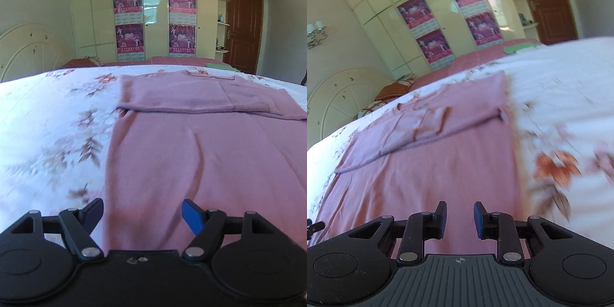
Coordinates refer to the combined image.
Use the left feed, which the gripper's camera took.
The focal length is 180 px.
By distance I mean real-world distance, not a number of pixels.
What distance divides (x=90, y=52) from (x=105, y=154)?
8.149 ft

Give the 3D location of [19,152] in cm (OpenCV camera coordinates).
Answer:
(-21.8, -0.5, 22.7)

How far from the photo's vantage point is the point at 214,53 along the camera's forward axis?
2.249 m

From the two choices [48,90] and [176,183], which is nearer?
[176,183]

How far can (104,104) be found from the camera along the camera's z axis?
13.03 inches

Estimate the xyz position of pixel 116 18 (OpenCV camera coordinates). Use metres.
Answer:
(-0.462, -1.815, 1.811)

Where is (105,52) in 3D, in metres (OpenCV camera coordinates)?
(-0.653, -1.426, 2.115)

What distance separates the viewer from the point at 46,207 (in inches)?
6.22

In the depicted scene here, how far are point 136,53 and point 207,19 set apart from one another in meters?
1.181

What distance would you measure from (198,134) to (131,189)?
13.3cm

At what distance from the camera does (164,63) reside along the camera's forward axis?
155.0cm

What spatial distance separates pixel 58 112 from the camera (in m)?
0.314

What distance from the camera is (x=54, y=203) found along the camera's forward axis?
0.163 m

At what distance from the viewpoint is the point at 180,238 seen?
0.140 metres

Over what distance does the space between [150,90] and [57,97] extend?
0.747 feet

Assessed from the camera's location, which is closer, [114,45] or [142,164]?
[142,164]

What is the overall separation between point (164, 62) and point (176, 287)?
1.837 m

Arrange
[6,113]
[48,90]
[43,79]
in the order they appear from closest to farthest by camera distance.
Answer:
[6,113], [48,90], [43,79]

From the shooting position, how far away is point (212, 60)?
1820 mm

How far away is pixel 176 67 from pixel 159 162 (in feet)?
1.449

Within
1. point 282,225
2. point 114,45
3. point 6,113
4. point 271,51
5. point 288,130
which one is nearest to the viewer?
point 282,225

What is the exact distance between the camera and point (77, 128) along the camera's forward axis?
27.2 centimetres

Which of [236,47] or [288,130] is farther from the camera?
[236,47]
